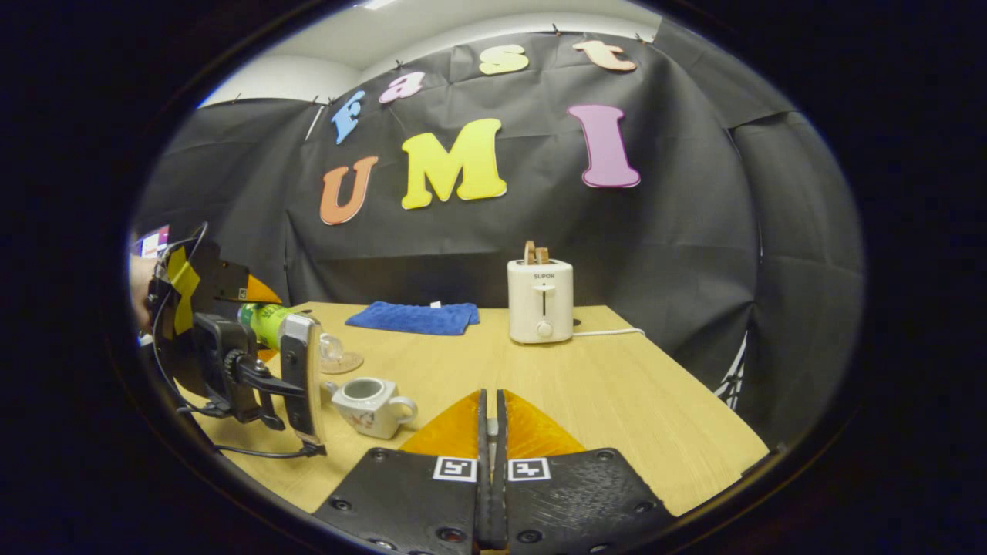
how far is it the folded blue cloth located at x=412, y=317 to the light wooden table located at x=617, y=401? 53.1 cm
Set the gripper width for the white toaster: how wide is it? 12.0 cm
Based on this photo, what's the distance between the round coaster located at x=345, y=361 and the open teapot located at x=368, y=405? 24.9 cm
